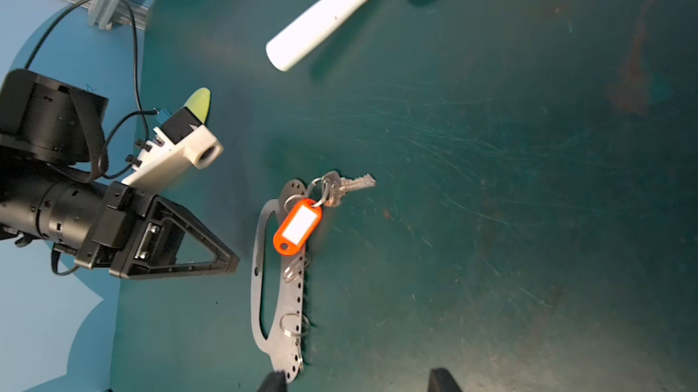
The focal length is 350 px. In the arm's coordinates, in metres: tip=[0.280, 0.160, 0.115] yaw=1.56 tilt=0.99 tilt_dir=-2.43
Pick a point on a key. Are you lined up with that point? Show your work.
Key: at (341, 185)
Spot straight below the gripper: (504, 333)
Offset right in the picture ≈ -0.111 m
Offset up in the picture ≈ 0.085 m
Picture right, in the arm's axes = (cos(yaw), sin(yaw)) = (cos(1.56), sin(1.56)) = (0.011, 1.000)
Picture up, in the arm's axes = (-sin(yaw), cos(yaw)) = (-1.000, 0.011)
Move = offset right · picture right + offset up · picture up = -0.111 · (0.011, 1.000) + 0.085 · (-1.000, 0.011) = (-0.086, -0.110) m
Goal = tip + move = (0.280, 0.160) + (-0.086, -0.110) = (0.194, 0.050) m
Distance to move = √((-0.086)² + (-0.110)²) = 0.140 m
Lined up (within 0.02 m)? 0.140 ≥ 0.02, so no
